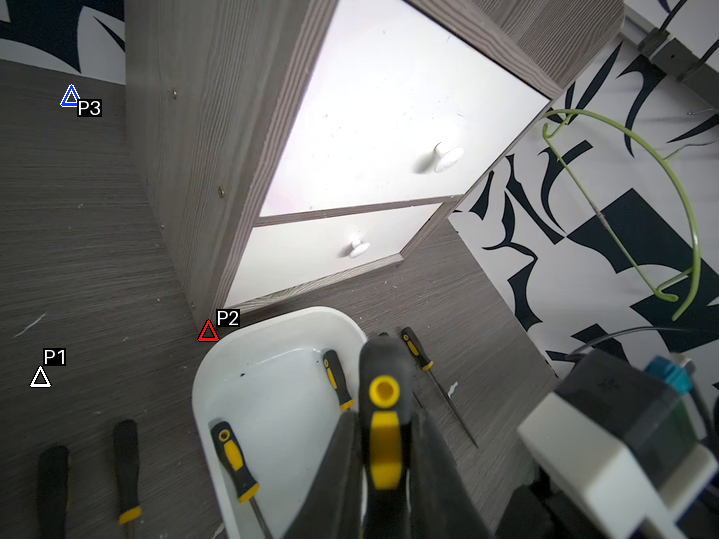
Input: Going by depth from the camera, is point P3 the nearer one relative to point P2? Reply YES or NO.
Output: NO.
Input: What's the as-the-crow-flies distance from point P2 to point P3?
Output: Around 34.4 cm, point to point.
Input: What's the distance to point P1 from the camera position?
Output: About 24.8 cm from the camera.
